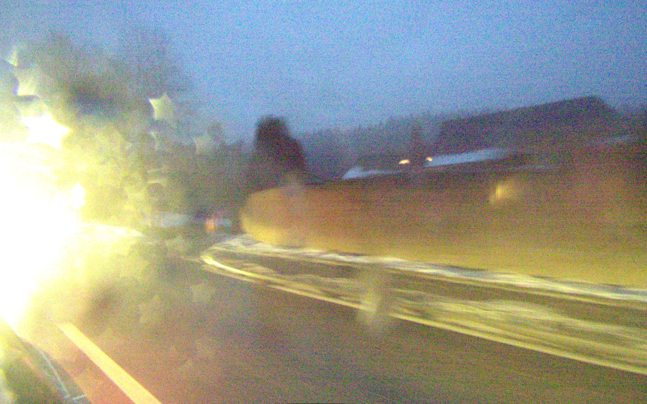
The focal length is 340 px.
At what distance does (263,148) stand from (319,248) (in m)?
11.8

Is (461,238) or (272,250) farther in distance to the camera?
(272,250)

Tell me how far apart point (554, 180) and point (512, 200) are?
68cm

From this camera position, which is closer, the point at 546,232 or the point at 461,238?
the point at 546,232

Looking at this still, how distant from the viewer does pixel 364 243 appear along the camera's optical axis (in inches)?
310

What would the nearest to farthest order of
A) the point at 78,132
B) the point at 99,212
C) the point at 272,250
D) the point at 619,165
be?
1. the point at 619,165
2. the point at 272,250
3. the point at 78,132
4. the point at 99,212

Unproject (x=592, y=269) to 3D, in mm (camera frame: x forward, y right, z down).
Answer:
(5113, 4163, 1015)

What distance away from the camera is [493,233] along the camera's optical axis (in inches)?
236

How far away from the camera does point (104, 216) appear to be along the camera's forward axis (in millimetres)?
26372

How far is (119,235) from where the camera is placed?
18890mm

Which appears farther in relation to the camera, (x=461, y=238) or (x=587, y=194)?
(x=461, y=238)

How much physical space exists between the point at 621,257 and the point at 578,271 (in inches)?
22.4

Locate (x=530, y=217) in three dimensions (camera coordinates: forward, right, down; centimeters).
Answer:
(563, 354, 27)

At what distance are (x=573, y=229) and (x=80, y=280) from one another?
2675 cm

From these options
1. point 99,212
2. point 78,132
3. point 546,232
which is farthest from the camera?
point 99,212

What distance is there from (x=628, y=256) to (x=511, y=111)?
2.90 metres

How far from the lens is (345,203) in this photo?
8.28 meters

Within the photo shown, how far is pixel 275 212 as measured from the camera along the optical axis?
10.2m

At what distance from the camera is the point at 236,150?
241 ft

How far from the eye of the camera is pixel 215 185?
188ft

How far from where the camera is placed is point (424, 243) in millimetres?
6903

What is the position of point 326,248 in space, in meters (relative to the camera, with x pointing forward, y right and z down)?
(8.72, 0.21, 1.21)

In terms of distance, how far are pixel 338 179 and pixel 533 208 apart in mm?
4177
